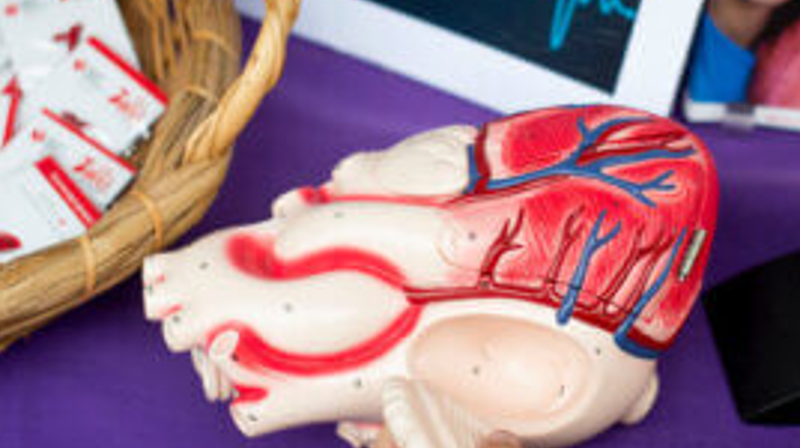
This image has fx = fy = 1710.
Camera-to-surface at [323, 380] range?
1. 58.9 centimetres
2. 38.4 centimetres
1
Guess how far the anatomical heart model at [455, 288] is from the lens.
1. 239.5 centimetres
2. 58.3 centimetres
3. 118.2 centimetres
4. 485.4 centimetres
2
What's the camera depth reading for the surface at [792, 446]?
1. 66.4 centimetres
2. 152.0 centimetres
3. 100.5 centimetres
1
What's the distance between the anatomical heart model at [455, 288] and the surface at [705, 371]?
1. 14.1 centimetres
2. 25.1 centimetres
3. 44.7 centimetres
1
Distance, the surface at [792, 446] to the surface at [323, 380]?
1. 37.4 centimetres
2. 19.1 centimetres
2
